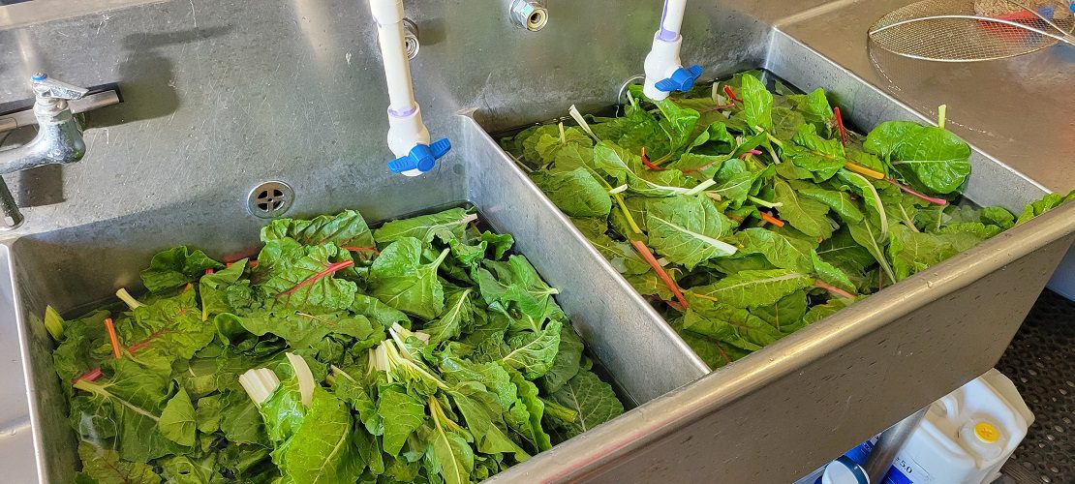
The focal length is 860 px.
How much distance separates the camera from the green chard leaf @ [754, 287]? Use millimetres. Roughly 1059 millimetres
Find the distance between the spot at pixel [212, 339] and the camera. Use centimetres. Roughly 104.3 centimetres
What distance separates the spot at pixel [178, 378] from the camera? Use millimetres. Roughly 995 millimetres
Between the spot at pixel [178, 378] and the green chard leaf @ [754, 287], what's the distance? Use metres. Roughly 0.690 metres
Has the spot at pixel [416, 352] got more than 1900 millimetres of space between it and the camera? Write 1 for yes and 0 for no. 0
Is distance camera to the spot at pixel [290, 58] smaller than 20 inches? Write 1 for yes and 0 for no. 0
